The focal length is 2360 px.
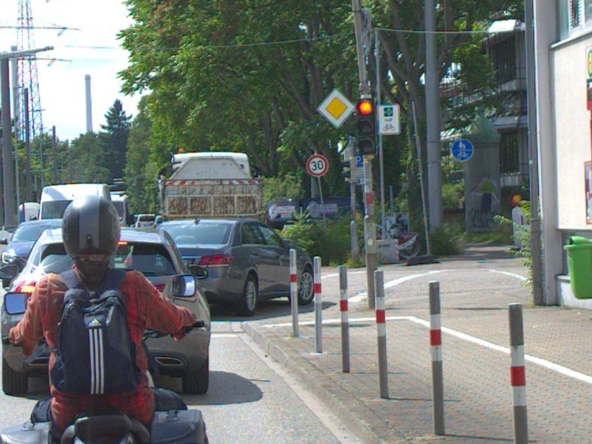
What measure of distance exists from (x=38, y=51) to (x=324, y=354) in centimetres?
3654

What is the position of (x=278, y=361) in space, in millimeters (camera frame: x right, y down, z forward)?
(-189, 1448, 24505)

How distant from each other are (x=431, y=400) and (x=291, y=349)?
8908 millimetres

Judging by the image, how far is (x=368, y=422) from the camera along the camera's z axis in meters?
17.2

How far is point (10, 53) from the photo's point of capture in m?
59.1

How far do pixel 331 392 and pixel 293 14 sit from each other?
58847mm

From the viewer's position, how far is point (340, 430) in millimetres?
16798

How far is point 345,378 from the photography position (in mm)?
20492

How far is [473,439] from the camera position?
14674 mm

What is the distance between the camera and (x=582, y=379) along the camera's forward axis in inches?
753

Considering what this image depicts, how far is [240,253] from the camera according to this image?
113 feet

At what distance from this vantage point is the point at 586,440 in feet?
47.3

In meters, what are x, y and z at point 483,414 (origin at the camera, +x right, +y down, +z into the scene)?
(1.28, 1.32, 16.28)

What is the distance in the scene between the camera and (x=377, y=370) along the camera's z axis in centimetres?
2117

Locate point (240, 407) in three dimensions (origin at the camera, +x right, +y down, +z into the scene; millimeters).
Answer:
(-441, 1469, 18804)
